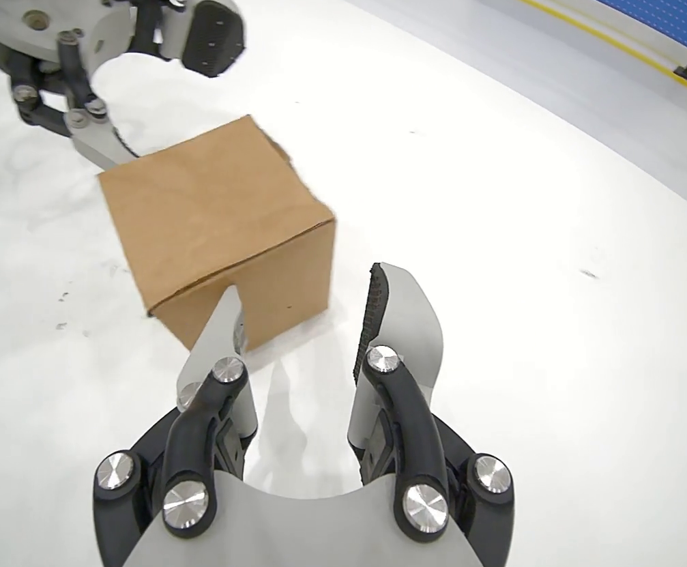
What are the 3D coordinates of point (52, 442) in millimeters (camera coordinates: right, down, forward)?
(-154, 85, 153)

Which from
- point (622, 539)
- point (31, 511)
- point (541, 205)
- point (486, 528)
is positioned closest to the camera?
point (486, 528)

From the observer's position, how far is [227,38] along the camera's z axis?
19.4 cm

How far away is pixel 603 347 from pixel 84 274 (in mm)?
341

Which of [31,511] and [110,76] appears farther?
[110,76]

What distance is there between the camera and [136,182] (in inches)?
5.22

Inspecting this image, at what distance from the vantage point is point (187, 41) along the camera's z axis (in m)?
0.189

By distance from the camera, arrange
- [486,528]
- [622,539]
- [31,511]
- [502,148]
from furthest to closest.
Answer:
[502,148], [622,539], [31,511], [486,528]

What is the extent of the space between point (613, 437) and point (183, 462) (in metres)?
0.226

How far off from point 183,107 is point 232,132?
0.633 ft

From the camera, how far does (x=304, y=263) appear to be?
0.151m

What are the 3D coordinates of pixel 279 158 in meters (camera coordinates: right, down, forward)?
(-0.033, -0.057, 0.152)

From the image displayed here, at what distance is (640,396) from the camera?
19.7cm

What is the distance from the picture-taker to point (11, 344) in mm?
175

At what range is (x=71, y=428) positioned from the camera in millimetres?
158

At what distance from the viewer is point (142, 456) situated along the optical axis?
71 millimetres

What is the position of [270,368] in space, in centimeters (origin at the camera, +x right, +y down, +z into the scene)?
(-4.6, 5.1, 18.4)

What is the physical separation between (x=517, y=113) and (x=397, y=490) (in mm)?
367

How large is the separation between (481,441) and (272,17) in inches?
19.28

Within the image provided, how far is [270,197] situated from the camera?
14.1 cm

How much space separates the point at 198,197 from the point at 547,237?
242 mm

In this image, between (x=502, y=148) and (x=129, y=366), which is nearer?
(x=129, y=366)
